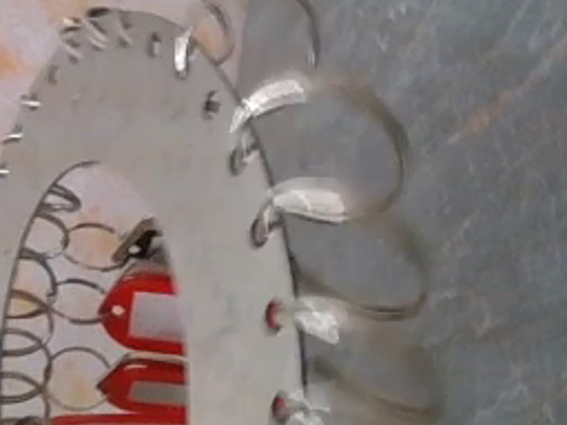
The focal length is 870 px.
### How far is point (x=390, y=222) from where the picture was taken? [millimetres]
Point (x=390, y=222) sits about 477 millimetres away.

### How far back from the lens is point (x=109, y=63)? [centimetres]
Its depth is about 15.3 centimetres.

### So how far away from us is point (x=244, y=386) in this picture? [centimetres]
Close to 11.1 centimetres.

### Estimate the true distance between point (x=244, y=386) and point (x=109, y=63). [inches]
Best guess: 2.7 inches.

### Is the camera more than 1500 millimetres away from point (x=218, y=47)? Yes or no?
No.

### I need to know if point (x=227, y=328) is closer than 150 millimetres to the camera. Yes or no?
Yes.

